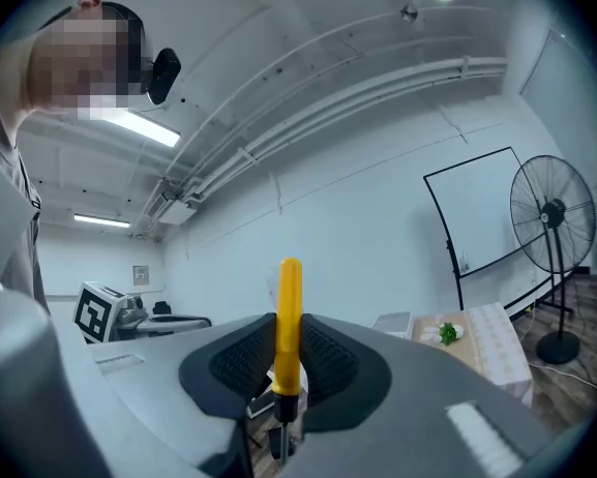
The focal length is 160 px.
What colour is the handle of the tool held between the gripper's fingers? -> The handle is yellow.
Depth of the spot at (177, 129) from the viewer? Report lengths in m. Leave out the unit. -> 1.67
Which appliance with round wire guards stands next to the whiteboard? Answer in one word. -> Fan
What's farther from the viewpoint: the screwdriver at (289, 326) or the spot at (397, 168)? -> spot at (397, 168)
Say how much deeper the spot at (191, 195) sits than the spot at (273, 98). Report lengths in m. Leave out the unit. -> 0.77
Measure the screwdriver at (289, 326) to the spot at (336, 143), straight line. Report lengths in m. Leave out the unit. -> 2.10
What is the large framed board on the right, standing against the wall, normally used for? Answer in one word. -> Writing
